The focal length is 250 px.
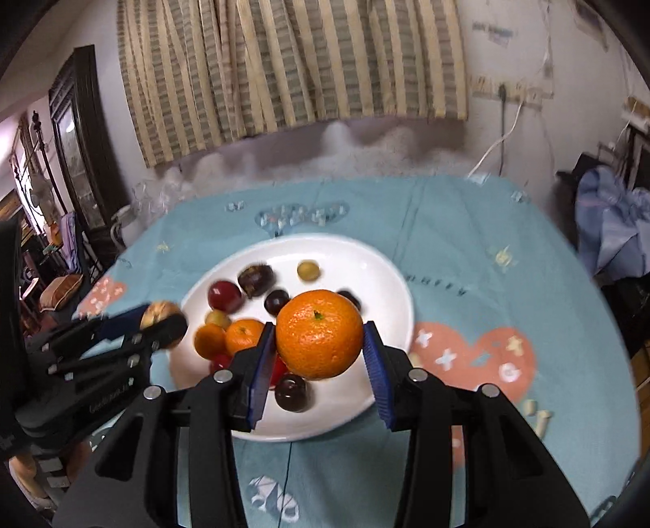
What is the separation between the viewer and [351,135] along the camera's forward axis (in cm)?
86.7

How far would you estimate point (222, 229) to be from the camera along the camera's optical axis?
452 millimetres

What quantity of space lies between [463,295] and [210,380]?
0.252 meters

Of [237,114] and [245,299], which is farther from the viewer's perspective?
[237,114]

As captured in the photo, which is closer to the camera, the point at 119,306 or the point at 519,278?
the point at 519,278

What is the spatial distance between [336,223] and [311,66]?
714 millimetres

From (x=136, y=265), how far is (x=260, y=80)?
0.662m

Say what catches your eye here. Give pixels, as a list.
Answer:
- dark cabinet [81, 133]

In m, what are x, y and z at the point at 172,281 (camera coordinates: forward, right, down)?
(0.356, -0.244, 0.026)

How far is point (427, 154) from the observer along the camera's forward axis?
845mm

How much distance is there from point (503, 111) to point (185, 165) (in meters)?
1.467

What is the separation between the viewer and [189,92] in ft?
2.602

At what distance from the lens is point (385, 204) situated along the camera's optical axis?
413mm

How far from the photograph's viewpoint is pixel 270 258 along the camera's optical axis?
32.7 centimetres

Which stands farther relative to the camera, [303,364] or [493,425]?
[303,364]

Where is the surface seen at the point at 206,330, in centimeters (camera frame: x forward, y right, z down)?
(21.8, -11.2, 6.3)

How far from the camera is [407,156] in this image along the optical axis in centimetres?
87.3

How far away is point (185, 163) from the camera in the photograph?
3.451 feet
